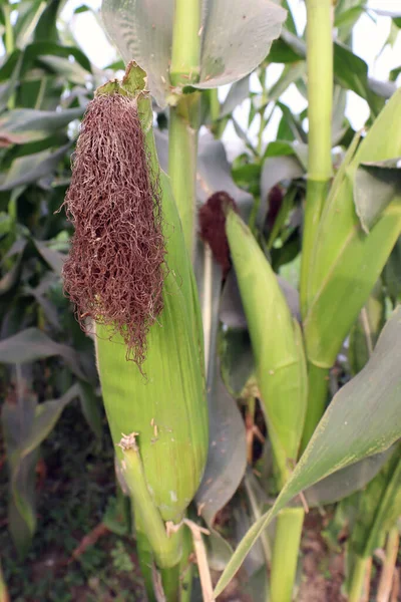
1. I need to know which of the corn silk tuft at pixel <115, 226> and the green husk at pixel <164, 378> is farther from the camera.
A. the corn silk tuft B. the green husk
B
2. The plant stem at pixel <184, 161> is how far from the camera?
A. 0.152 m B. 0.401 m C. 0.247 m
B
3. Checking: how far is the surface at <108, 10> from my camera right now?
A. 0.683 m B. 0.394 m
B
